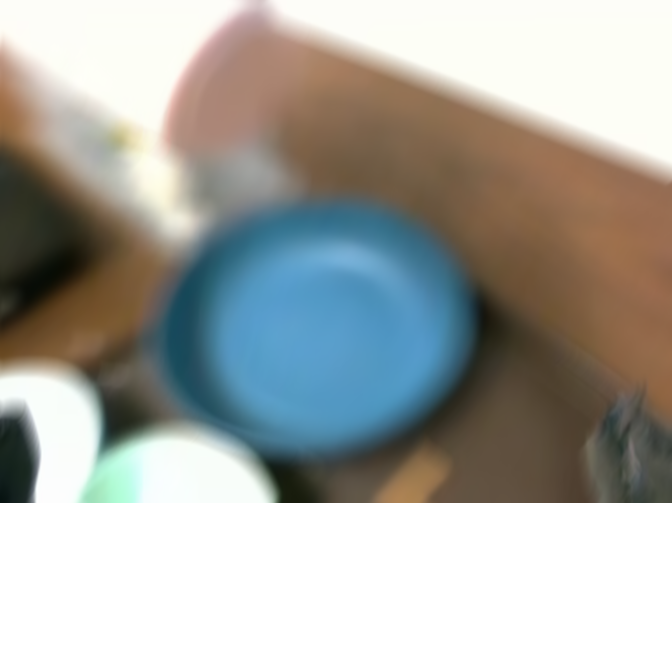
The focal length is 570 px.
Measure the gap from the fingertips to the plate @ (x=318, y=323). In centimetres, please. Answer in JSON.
{"answer_cm": 31.3}

